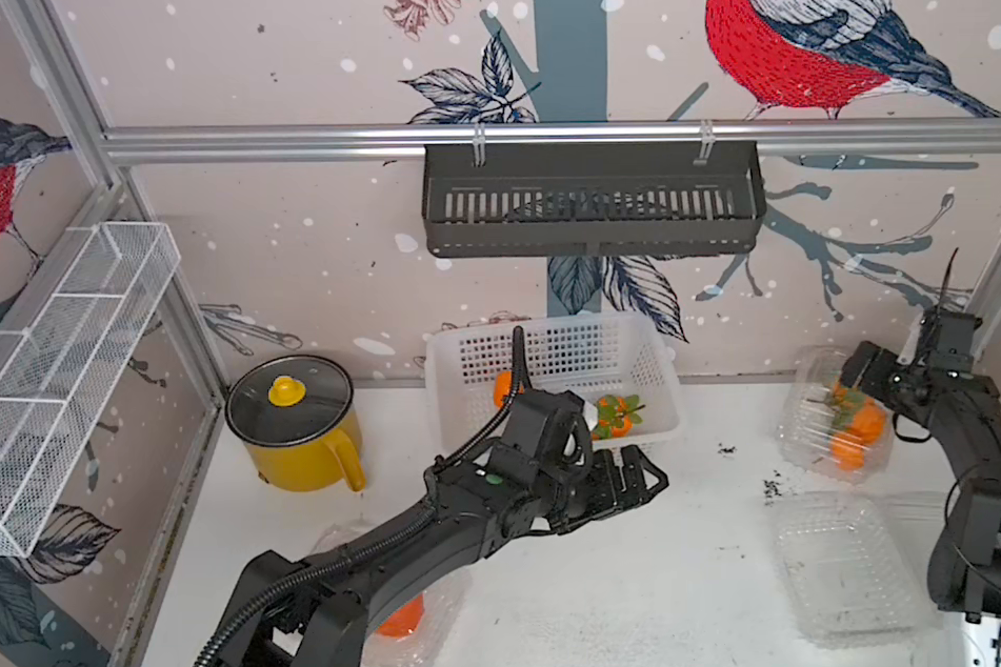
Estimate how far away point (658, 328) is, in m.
1.20
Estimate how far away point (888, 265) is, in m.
1.13
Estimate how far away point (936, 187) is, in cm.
103.3
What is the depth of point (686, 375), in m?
1.27
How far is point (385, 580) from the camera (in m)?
0.55
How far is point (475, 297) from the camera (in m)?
1.16
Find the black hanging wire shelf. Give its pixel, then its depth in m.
(480, 199), 0.957 m
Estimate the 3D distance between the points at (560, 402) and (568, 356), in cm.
47.5
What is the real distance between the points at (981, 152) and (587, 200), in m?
0.50
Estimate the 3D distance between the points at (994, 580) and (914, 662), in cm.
27.6
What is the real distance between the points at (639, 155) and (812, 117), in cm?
22.4
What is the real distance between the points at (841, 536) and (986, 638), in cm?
35.7
